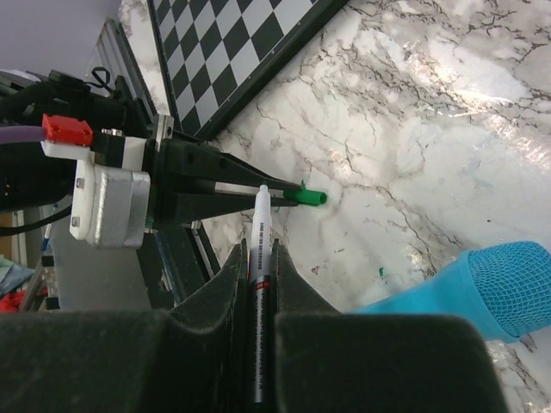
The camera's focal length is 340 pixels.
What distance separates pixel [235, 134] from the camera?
Approx. 38.4 cm
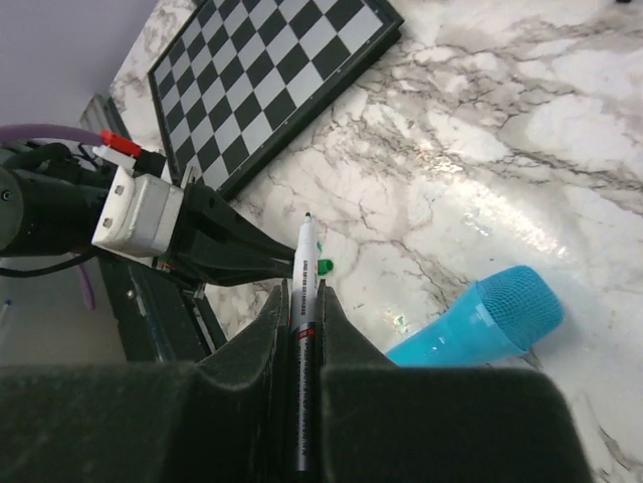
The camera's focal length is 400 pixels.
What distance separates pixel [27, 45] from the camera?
Approx. 67.2 cm
